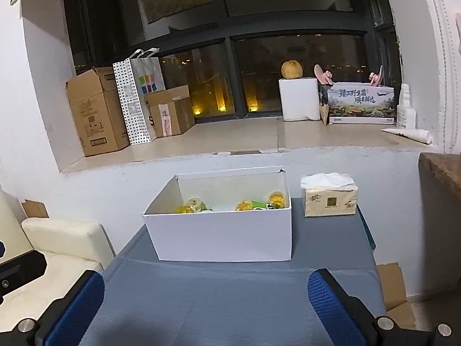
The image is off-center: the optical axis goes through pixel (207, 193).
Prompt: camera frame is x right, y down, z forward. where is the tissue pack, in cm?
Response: (28.4, -1.5, 51.5)

